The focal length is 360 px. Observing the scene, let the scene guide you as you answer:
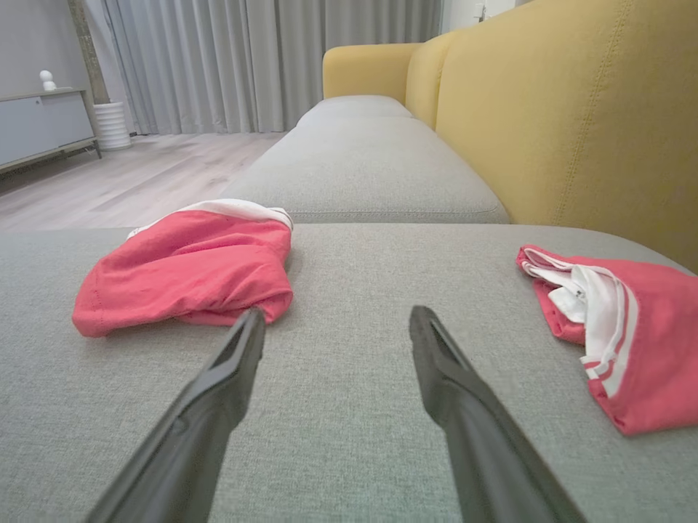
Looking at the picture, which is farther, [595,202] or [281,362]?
[595,202]

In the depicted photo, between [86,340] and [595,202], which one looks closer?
[86,340]

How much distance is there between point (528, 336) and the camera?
25.5 centimetres

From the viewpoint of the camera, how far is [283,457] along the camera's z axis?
6.85 inches

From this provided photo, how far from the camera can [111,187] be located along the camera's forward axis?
200.9 centimetres

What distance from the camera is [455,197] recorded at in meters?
0.646

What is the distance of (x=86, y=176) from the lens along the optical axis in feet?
7.441

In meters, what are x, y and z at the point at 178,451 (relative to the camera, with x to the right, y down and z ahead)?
(-0.031, 0.034, 0.060)

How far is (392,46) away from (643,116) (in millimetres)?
2476

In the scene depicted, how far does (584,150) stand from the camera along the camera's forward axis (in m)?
0.534

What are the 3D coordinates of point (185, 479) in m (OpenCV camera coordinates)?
(-0.028, 0.038, 0.057)

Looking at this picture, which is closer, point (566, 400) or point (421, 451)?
point (421, 451)

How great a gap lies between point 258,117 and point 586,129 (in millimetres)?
3519

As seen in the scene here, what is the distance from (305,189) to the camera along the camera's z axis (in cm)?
66.9

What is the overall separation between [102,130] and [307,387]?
349.8 centimetres

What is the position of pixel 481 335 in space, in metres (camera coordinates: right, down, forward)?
(0.094, 0.053, 0.254)

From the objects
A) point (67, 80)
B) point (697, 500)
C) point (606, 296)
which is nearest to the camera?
point (697, 500)

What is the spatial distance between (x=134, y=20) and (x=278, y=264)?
418.1 cm

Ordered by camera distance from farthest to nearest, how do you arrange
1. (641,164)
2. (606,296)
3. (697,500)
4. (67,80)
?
(67,80) > (641,164) > (606,296) > (697,500)

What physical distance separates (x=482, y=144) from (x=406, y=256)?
64.1 cm

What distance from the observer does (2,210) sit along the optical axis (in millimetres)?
1717

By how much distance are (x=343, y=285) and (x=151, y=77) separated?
13.534ft

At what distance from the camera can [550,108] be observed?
1.901 feet
